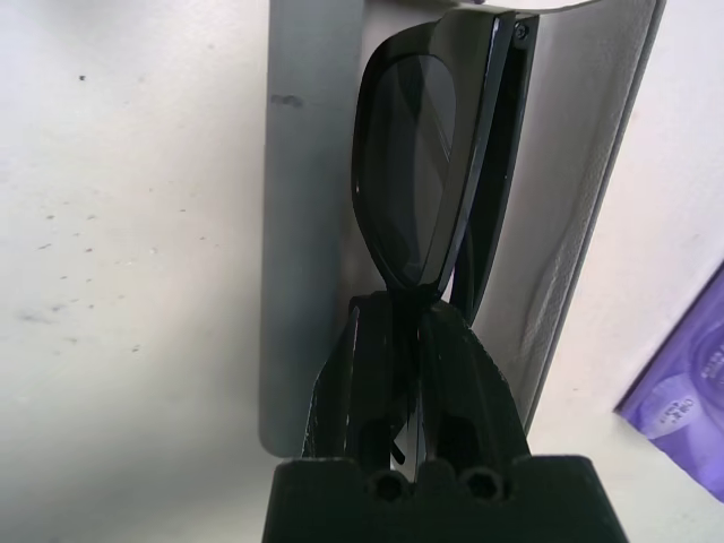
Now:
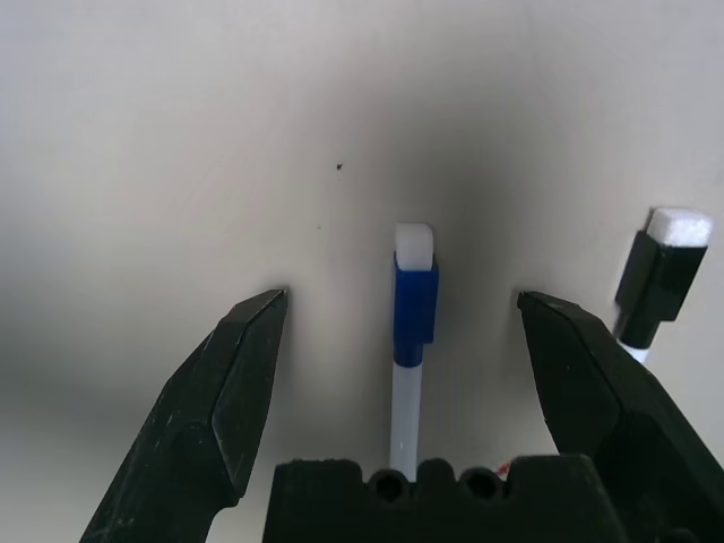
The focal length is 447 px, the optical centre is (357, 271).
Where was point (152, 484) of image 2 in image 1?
on the gripper
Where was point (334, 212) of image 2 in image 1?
out of view
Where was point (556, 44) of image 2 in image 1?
out of view
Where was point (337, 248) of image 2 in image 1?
out of view
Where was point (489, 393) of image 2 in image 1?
out of view
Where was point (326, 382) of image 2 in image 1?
out of view
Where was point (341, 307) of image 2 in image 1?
out of view
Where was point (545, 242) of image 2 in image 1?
out of view
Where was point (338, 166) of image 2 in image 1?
out of view
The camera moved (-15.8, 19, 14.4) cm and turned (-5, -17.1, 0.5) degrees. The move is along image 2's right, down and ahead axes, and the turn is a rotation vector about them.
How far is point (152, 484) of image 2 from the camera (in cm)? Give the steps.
In image 1: it moves with the camera, so can't triangulate
Depth by eye ~ 6.4 cm
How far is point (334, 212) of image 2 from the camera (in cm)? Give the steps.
In image 1: out of view, so can't triangulate
Depth by eye ~ 10.9 cm
